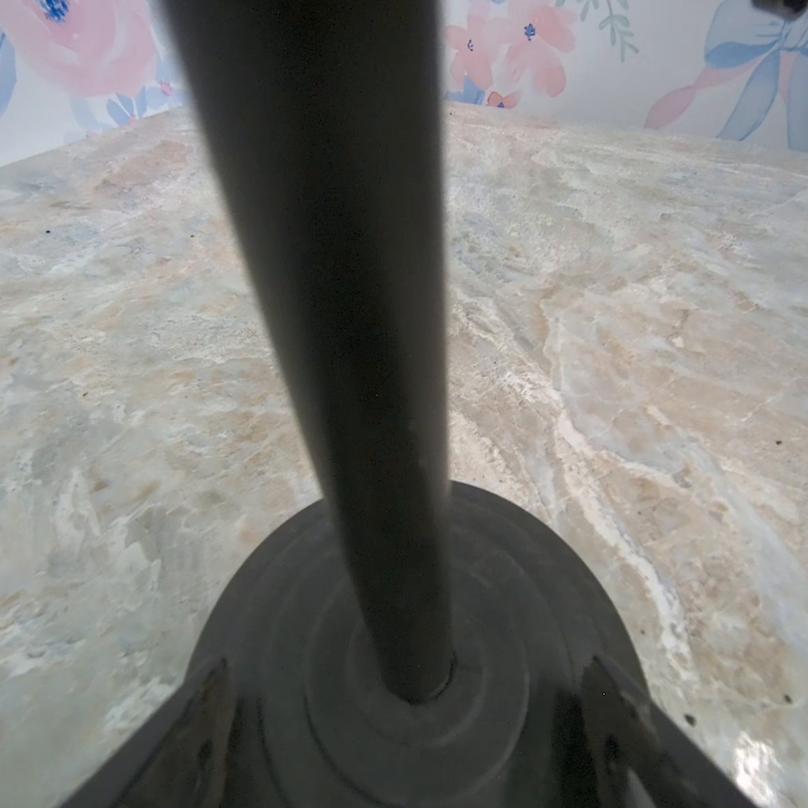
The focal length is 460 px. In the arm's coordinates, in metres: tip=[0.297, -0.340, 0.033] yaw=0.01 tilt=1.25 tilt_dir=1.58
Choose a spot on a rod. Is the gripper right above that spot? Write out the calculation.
Rod: pixel (313, 77)
Spot straight below the gripper: (411, 674)
Gap right in the picture ≈ -0.005 m
Gap up in the picture ≈ 0.004 m
Picture right, in the arm's axes = (cos(yaw), sin(yaw)) = (cos(0.01), sin(0.01)) = (1.000, 0.010)
Picture up, in the arm's axes = (-sin(yaw), cos(yaw)) = (-0.010, 1.000)
Move = gap right × picture right + gap up × picture up = -0.005 × (1.000, 0.010) + 0.004 × (-0.010, 1.000) = (-0.005, 0.004) m
Target = tip + move = (0.297, -0.340) + (-0.005, 0.004) = (0.292, -0.336) m
Distance to move = √((-0.005)² + 0.004²) = 0.006 m
Lined up (within 0.02 m)? 0.006 < 0.02, so yes
